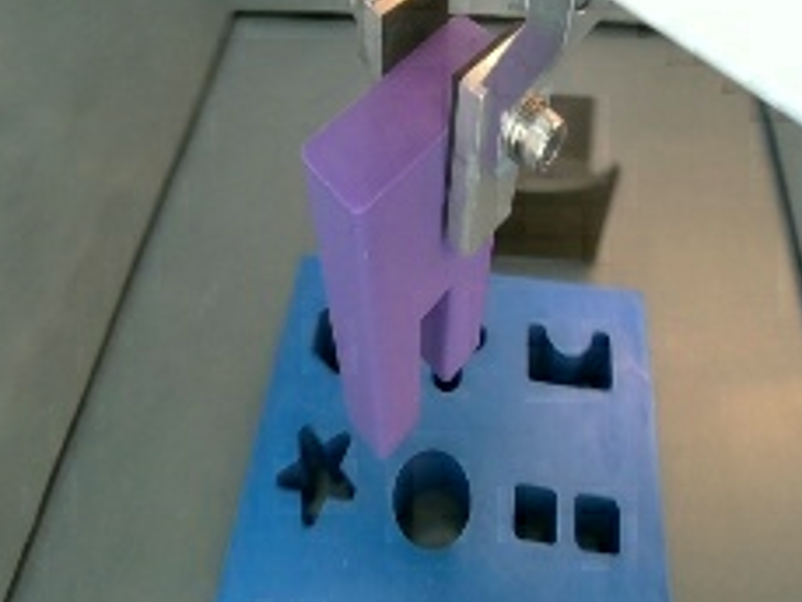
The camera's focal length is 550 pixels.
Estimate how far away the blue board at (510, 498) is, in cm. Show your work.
Actual size ≈ 22.7 cm
Opposite edges: (243, 498), (660, 498)
Apparent size = 660 - 243 = 417 px
Depth = focal length · actual size / apparent size = 550 · 22.7 / 417 = 29.9 cm
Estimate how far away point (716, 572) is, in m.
0.320
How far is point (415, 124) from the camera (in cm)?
13.0
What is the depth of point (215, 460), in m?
0.372
